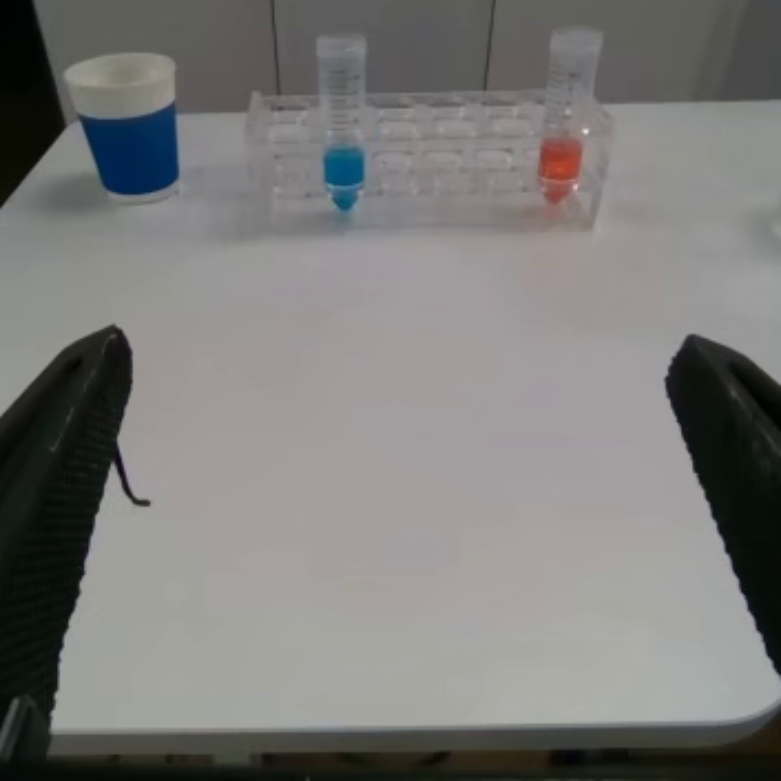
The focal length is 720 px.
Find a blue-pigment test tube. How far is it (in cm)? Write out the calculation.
Position in the image: (337, 47)
Edges: (341, 36), (341, 211)
Span in pixels = 211 − 36 = 175 px
Actual span ≈ 10.9 cm
Depth = focal length × actual span / span in pixels = 720 × 10.9 / 175 = 44.8 cm
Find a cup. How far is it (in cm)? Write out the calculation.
Position in the image: (120, 82)
Edges: (118, 53), (125, 202)
Span in pixels = √((125 − 118)² + (202 − 53)²) = 149 px
Actual span ≈ 10.8 cm
Depth = focal length × actual span / span in pixels = 720 × 10.8 / 149 = 52.2 cm
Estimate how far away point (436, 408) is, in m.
0.362
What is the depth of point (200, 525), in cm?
31.1
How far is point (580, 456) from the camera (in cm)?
33.4
